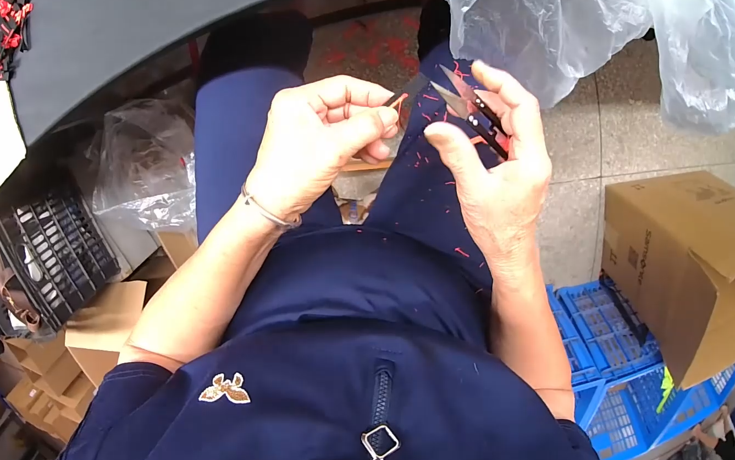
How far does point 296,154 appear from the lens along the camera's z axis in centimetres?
21.5

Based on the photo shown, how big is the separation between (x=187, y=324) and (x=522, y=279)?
0.278 metres

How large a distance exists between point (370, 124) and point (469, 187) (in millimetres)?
76

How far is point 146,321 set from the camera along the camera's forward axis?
250 millimetres

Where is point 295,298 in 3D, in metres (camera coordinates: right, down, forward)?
(-0.061, 0.059, 0.283)

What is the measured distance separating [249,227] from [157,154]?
2.191 feet

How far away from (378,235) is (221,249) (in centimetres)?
16.3

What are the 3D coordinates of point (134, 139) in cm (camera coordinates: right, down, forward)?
(-53.6, -22.3, 63.7)

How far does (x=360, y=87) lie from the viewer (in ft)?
0.748

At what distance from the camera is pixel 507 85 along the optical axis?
191mm

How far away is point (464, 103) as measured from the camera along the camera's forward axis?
20.8cm

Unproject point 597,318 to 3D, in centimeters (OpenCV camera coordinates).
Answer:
(86.0, 30.2, 100.4)

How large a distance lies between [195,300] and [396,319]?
168 millimetres

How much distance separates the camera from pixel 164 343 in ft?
0.822

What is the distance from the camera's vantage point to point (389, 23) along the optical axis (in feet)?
2.666

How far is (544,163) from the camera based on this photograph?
195 mm

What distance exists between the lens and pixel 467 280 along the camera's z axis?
343mm

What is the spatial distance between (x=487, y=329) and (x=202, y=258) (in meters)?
0.281
